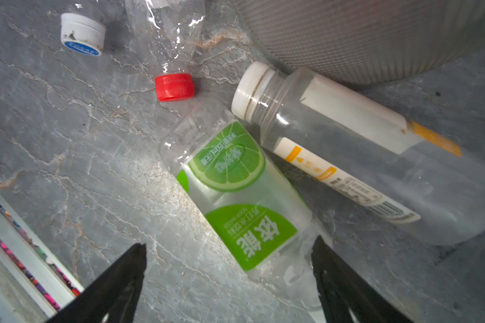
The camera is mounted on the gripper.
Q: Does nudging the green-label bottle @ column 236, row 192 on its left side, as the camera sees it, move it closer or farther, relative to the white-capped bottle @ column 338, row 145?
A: closer
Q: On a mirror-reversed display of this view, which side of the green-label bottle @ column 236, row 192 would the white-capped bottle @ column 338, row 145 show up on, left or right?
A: left
